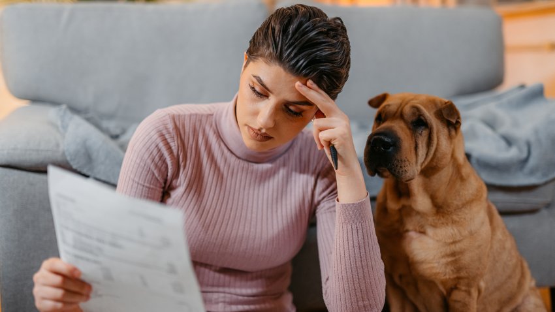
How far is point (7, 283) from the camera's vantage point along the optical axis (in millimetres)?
1094

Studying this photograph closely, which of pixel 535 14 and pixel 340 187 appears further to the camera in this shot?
pixel 535 14

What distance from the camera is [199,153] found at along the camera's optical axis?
0.92 metres

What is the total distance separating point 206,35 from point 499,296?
4.18ft

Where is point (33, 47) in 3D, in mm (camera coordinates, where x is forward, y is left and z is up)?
(1680, 846, 375)

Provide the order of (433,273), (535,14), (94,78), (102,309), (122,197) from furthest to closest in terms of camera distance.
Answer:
(535,14) → (94,78) → (433,273) → (102,309) → (122,197)

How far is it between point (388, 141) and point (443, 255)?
1.01ft

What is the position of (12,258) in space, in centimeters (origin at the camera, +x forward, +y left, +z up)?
(110, 60, -23)

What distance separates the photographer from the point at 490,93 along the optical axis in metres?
2.04

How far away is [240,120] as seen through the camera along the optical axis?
0.88 metres

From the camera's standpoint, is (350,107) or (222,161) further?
(350,107)

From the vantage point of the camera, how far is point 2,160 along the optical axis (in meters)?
1.13

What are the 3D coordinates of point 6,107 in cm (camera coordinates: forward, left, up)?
(272, 152, 27)

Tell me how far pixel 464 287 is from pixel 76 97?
54.3 inches

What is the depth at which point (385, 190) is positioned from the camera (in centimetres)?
115

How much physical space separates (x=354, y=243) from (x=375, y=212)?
0.35 meters

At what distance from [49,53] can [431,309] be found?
4.81 feet

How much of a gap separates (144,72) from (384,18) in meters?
0.97

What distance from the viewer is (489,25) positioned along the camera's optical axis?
210 centimetres

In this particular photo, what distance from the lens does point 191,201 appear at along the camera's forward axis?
0.90 metres

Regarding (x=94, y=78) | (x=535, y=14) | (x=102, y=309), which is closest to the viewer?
(x=102, y=309)

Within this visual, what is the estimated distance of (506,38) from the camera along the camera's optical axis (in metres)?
3.06
